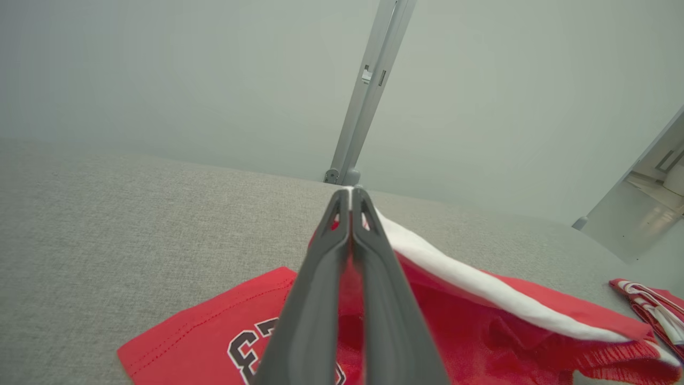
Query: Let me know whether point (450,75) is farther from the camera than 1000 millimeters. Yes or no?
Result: no
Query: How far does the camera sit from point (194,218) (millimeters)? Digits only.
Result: 241
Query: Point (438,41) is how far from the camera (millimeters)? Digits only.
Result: 571
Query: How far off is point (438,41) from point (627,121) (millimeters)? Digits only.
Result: 719
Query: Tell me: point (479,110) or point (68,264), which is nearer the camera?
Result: point (68,264)
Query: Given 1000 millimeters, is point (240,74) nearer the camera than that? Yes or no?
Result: yes
